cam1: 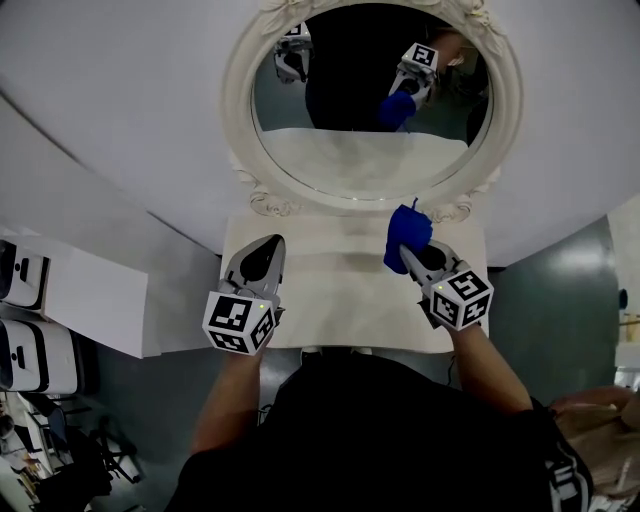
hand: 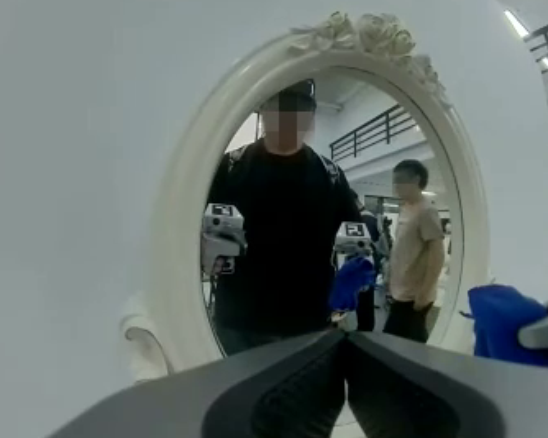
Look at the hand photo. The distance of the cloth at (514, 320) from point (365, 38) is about forty-two centimetres.
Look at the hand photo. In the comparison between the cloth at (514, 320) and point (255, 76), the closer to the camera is the cloth at (514, 320).
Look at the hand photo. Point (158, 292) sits twenty-five centimetres from the camera.
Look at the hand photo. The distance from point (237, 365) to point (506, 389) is eight centimetres.
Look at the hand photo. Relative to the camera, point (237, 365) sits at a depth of eight centimetres.
